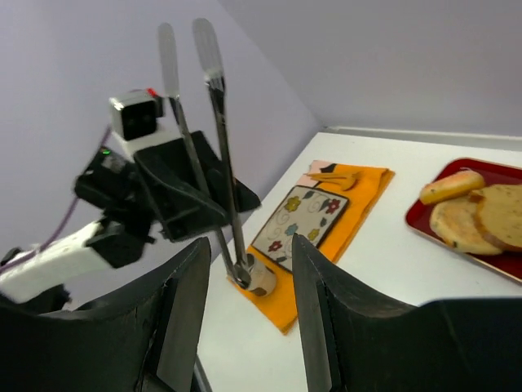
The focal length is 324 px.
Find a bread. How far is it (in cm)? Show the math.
Pixel: (456, 224)
Endpoints: (445, 202), (474, 253)
Size in the image = sqrt((474 - 445)**2 + (253 - 202)**2) = 59 px
Physical size ~ 8.5 cm
Distance = focal length * physical size / size in the image = 324 * 8.5 / 59 = 46.7 cm
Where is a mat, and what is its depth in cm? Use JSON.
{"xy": [359, 205], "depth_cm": 69.0}
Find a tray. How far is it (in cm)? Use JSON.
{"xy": [497, 262], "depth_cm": 43.7}
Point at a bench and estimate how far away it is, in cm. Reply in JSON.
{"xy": [408, 273], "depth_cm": 52.9}
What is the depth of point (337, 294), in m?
0.08
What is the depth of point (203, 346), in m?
0.76
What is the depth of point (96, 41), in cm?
74.6
